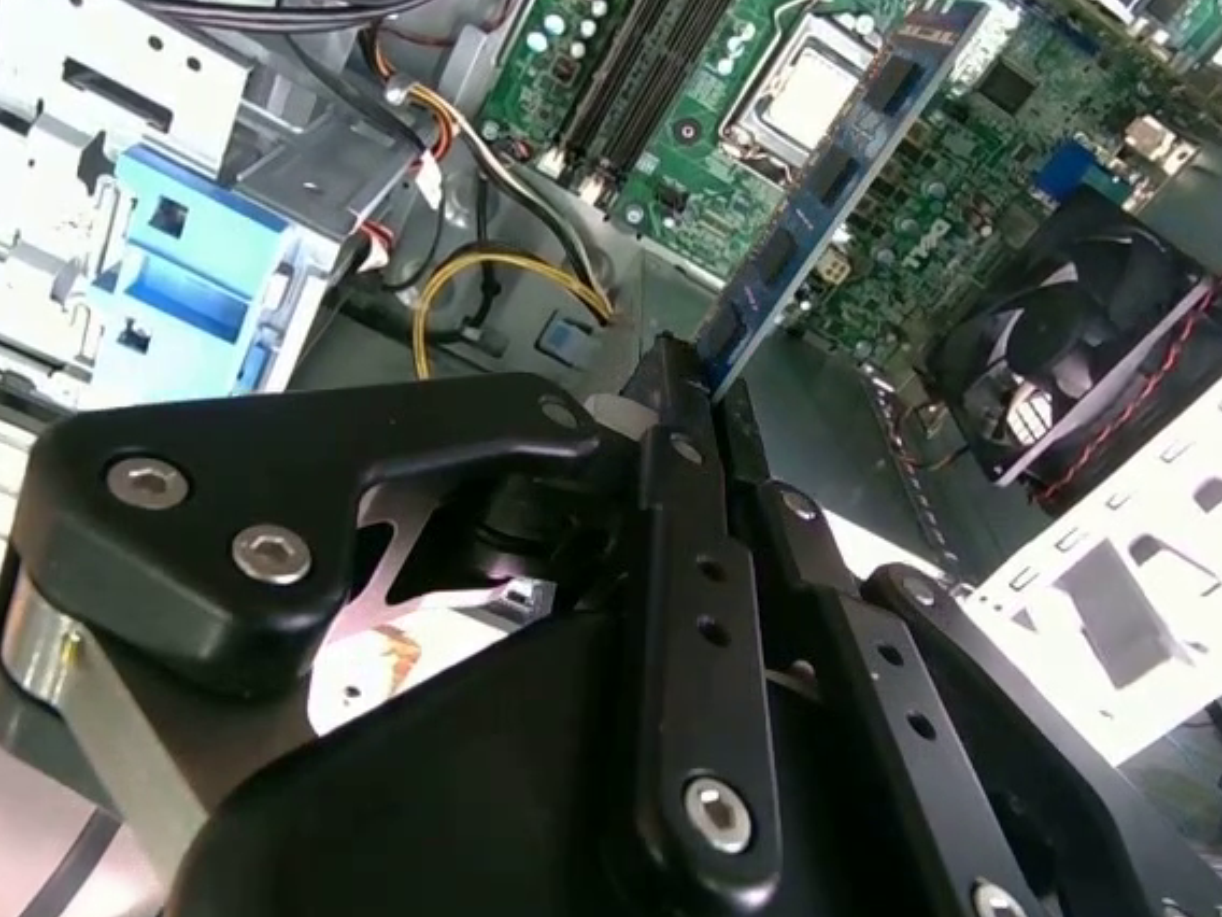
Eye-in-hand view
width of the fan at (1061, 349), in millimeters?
92 mm wide.
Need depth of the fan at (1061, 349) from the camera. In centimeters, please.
I'd say 29.9 cm.
